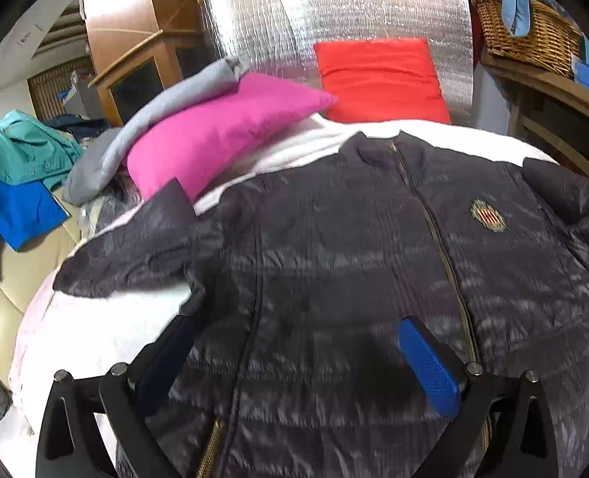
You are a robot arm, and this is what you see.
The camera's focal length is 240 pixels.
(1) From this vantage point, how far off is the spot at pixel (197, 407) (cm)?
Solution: Approximately 13.2 cm
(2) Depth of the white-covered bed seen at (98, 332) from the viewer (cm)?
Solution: Approximately 21.3 cm
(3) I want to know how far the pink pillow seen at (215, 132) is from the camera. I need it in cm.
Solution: Approximately 34.4 cm
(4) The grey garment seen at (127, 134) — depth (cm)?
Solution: Approximately 35.5 cm
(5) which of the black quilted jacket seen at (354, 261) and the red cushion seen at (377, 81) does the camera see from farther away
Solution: The red cushion
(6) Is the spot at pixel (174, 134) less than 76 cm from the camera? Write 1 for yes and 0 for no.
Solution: 1
